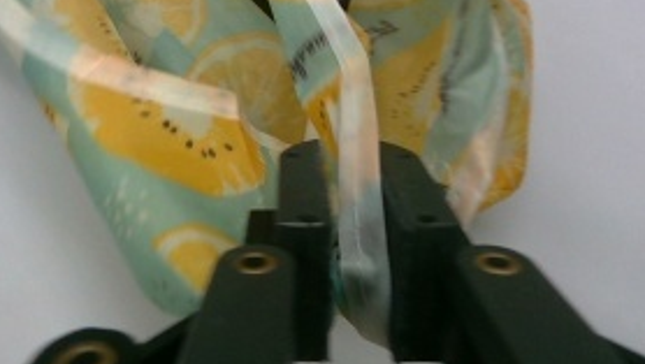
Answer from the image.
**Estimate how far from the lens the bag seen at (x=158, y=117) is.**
I'd estimate 10.1 cm.

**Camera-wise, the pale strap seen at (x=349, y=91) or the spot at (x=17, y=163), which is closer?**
Going with the pale strap seen at (x=349, y=91).

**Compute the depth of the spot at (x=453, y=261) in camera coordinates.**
The camera is 7.2 cm from the spot at (x=453, y=261).

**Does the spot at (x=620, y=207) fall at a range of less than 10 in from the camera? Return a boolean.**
true

